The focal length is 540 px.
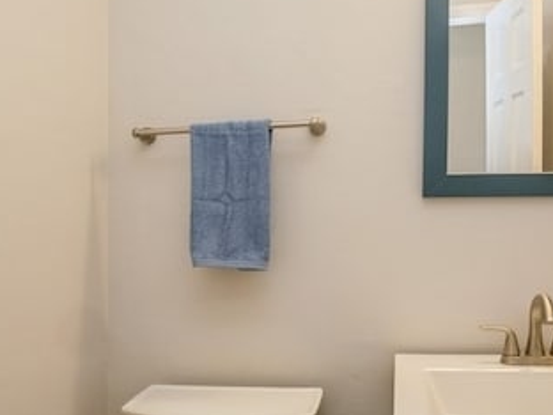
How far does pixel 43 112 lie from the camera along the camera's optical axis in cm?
126

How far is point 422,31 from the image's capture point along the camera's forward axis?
1.37 meters

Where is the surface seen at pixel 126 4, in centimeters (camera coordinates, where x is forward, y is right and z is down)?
(152, -41, -56)

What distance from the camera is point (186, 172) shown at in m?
1.50

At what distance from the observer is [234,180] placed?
54.2 inches

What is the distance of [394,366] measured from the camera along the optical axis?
1328 millimetres

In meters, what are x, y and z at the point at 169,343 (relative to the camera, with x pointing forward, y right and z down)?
(1.50, -0.29, 0.37)

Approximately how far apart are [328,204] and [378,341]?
376 millimetres

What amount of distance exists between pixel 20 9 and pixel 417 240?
3.48 feet

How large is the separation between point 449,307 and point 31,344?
992mm

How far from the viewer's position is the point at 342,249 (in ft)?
4.62

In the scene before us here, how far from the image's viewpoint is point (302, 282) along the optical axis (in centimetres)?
143

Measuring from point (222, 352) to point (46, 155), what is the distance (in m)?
0.67

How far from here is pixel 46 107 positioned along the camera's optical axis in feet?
4.18

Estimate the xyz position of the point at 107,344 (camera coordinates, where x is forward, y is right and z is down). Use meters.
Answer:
(1.52, -0.47, 0.38)

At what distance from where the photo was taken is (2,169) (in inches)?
44.3

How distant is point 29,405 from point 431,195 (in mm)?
1052

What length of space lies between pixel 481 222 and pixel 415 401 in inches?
21.1
